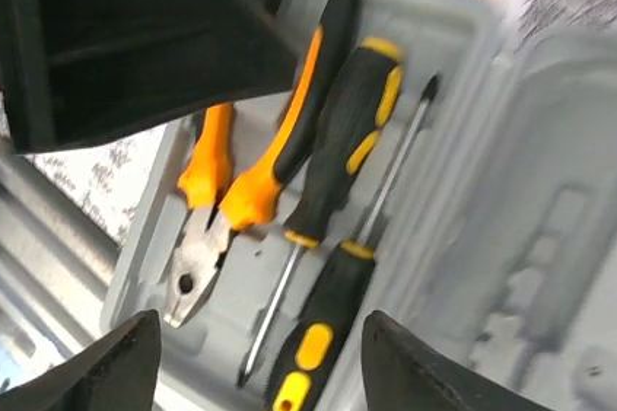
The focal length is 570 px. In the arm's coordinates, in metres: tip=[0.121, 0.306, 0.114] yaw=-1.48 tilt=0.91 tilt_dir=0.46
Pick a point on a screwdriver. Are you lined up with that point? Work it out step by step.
Screwdriver: pixel (304, 368)
Going straight down, the gripper lands at: (352, 291)
Gap right in the picture ≈ -0.019 m
Gap up in the picture ≈ -0.031 m
Picture right, in the arm's axes = (cos(yaw), sin(yaw)) = (cos(-1.48), sin(-1.48)) = (0.091, -0.996)
Picture up, in the arm's axes = (-sin(yaw), cos(yaw)) = (0.996, 0.091)
Move = gap right · picture right + gap up · picture up = -0.019 · (0.091, -0.996) + (-0.031) · (0.996, 0.091) = (-0.033, 0.016) m
Goal = tip + move = (0.121, 0.306) + (-0.033, 0.016) = (0.088, 0.322) m
Distance to move = √((-0.033)² + 0.016²) = 0.037 m
Lined up (within 0.02 m)? 0.037 ≥ 0.02, so no
